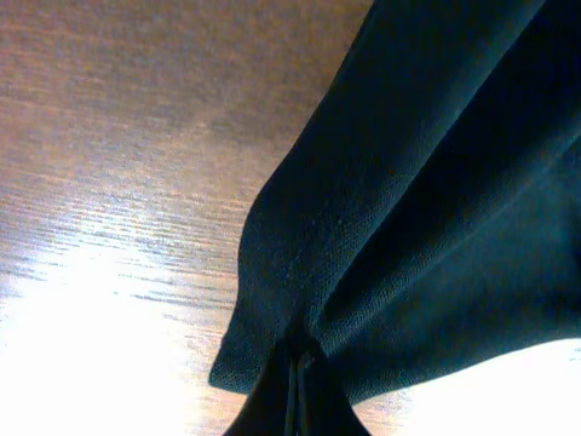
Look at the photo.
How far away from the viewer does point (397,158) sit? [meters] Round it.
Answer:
Its depth is about 0.15 meters.
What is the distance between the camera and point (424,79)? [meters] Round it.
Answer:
About 0.14 meters.
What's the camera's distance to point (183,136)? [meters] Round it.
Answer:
Its depth is about 0.16 meters.
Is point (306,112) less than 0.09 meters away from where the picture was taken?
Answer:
no
